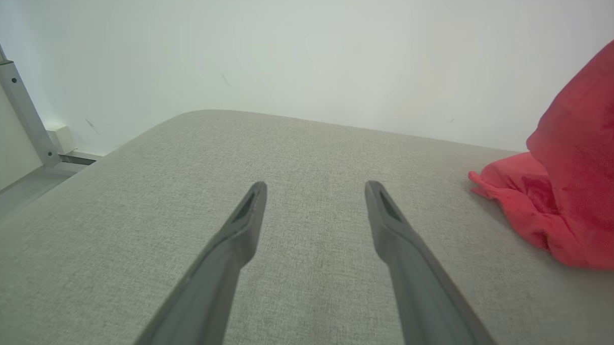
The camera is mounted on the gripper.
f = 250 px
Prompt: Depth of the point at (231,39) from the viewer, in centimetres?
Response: Looks like 60.3 centimetres.

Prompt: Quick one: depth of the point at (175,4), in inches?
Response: Somewhere near 22.8 inches.

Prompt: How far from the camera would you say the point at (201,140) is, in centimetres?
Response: 38.2 centimetres or so.

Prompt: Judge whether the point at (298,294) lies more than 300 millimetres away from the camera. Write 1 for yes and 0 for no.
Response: 0

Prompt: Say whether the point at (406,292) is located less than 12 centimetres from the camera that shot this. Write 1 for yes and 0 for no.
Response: 1

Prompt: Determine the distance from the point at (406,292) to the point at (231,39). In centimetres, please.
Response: The distance is about 67.9 centimetres.

